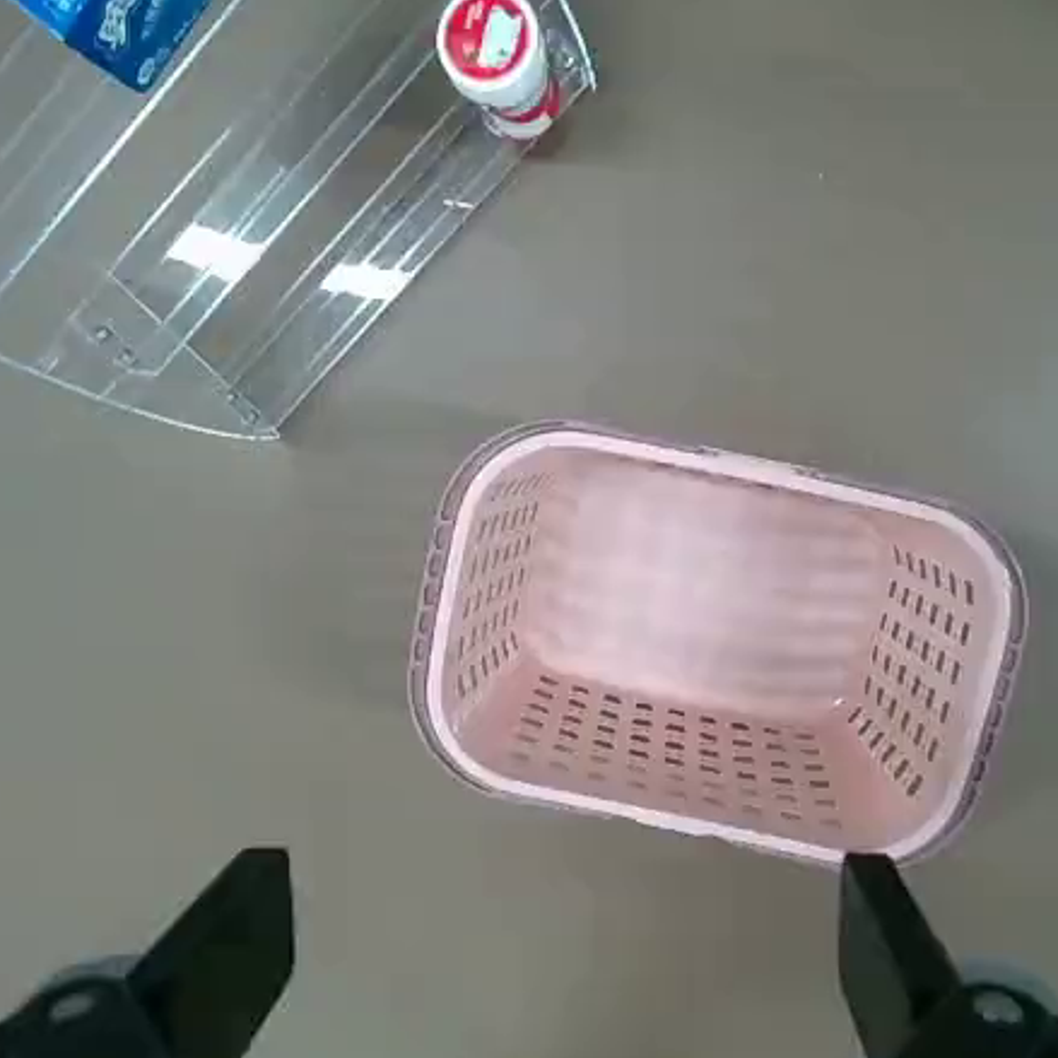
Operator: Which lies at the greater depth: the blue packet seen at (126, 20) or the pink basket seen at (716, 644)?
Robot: The pink basket.
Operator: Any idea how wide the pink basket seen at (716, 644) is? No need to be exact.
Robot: Around 20 centimetres, I'd say.
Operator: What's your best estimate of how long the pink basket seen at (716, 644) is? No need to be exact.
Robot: 30 centimetres, roughly.
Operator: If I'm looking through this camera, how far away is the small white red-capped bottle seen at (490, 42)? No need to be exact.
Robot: It's about 48 centimetres away.
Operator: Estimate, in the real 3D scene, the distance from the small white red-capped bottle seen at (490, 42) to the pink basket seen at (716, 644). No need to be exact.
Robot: They're about 39 centimetres apart.
